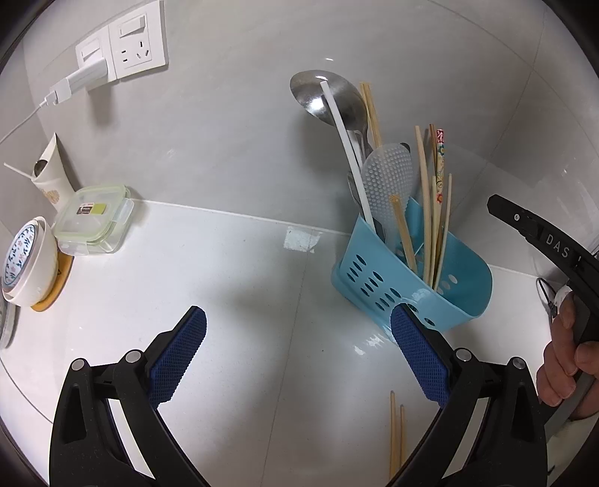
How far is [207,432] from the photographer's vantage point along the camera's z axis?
18.7 centimetres

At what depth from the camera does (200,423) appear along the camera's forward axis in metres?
0.192

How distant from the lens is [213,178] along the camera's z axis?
0.305m

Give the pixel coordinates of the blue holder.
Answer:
(442,284)

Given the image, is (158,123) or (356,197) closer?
(356,197)

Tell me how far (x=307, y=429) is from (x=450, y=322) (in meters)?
0.193

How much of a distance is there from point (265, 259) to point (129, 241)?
0.241 metres

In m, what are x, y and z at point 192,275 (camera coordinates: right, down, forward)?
(-0.146, 0.041, 0.298)

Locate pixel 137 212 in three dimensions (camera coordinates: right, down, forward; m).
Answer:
(-0.296, -0.062, 0.353)

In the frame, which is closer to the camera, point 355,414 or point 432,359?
point 432,359

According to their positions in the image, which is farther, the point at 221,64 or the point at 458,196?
the point at 458,196

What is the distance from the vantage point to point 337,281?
298 mm

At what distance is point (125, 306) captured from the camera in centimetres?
25.8

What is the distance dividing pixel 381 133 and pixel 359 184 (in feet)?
0.312

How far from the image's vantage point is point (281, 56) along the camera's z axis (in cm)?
16.0

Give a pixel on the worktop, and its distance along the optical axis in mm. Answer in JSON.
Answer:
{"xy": [225, 284], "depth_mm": 297}

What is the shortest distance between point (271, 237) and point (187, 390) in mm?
247

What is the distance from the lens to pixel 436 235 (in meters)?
0.202

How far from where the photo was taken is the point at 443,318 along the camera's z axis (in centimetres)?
18.1
